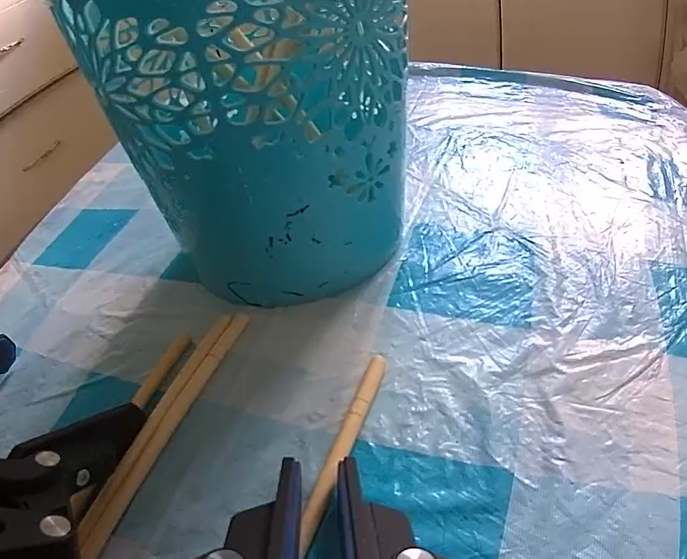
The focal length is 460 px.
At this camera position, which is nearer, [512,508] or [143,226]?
[512,508]

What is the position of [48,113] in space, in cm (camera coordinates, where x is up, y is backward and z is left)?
(50.2, -103.3, 79.5)

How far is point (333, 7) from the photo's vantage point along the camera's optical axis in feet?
0.365

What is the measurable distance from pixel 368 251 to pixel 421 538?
0.107m

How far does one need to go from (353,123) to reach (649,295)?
0.442 feet

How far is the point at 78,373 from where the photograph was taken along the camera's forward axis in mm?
169

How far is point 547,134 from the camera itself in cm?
26.7

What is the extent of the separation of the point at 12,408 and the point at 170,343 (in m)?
0.082

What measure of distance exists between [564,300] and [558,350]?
26mm

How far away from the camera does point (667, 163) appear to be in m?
0.236

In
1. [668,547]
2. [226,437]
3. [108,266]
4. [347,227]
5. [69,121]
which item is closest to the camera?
[668,547]

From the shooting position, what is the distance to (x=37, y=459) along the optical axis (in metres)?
0.093

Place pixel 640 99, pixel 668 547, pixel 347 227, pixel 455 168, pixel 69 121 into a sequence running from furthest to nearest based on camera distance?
pixel 69 121 → pixel 640 99 → pixel 455 168 → pixel 347 227 → pixel 668 547

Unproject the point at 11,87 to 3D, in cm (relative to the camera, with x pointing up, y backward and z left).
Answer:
(53.7, -87.6, 81.8)

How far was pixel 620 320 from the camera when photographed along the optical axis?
0.153m

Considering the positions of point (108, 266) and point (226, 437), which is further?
point (108, 266)

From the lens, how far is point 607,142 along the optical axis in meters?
0.256

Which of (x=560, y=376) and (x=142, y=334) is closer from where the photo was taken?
(x=560, y=376)

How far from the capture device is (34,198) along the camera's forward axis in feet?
3.461

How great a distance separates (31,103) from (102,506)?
4.145 feet

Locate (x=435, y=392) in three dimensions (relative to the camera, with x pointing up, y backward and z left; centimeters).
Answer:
(-3.5, -14.2, -3.0)

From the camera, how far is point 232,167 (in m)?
0.135

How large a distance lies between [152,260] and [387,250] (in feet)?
0.387
